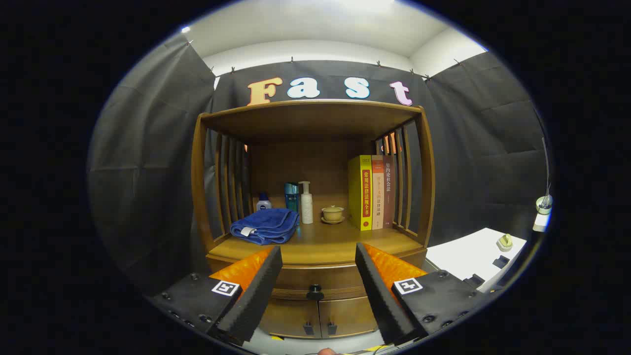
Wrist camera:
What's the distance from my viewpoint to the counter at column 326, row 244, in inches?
16.7 in.
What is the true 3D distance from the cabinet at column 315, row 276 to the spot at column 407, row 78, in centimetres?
135.1 cm.
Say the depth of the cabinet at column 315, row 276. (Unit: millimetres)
314 mm.
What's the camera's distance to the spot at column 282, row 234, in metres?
0.428 m.
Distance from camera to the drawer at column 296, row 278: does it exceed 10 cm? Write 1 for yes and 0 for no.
1
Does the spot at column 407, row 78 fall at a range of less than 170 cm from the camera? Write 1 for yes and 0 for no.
1
